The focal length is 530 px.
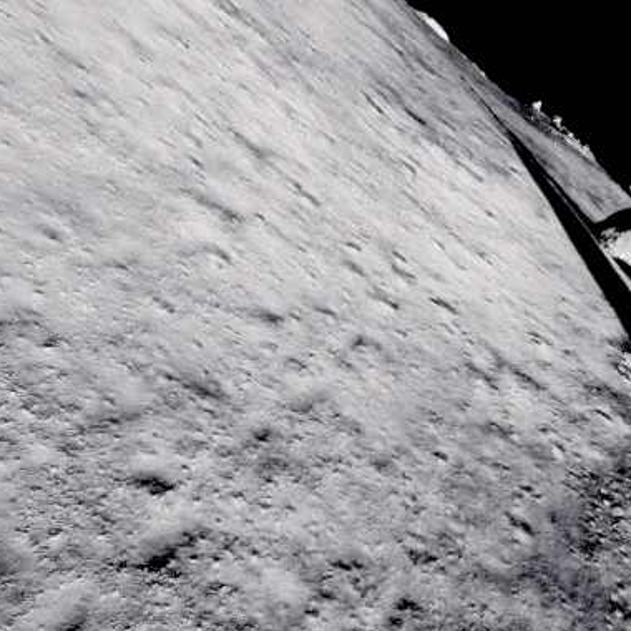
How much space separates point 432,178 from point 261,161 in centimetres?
1002

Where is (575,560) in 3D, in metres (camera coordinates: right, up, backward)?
(6.99, -6.49, -13.98)

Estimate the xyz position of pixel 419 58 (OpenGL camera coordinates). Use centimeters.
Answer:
(666, 1642, -3190)

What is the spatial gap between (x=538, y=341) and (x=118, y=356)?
16258 mm

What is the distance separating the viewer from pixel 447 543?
1195cm

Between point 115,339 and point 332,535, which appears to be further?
point 332,535

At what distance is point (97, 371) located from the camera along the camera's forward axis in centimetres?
908

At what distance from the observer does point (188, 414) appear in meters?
9.77

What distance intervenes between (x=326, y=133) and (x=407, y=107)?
8.73 metres

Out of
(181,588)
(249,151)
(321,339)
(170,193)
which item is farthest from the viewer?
(249,151)

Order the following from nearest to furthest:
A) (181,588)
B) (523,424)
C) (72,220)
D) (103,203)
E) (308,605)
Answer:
(181,588)
(308,605)
(72,220)
(103,203)
(523,424)

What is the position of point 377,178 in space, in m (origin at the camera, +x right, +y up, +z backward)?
(2.38, 5.14, -19.22)

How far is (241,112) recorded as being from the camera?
51.1 ft

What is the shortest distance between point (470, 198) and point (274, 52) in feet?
36.4

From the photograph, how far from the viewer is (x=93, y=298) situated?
31.8ft

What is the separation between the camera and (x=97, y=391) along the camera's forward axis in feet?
29.3

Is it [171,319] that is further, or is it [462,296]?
[462,296]

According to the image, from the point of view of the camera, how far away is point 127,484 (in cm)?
852

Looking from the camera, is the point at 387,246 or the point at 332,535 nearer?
the point at 332,535

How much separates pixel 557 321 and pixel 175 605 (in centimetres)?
1937

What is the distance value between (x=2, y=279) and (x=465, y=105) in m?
32.0

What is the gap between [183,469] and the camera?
920 cm

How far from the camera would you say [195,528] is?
8.81 metres
